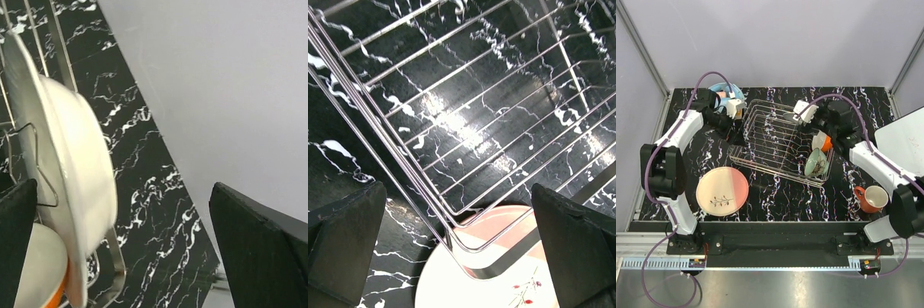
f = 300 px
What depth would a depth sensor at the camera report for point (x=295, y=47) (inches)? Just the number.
15.7
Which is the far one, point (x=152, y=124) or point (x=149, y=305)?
point (x=152, y=124)
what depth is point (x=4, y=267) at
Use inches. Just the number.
4.1
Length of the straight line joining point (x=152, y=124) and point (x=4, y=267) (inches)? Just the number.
18.3
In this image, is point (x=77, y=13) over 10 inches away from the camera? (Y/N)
Y
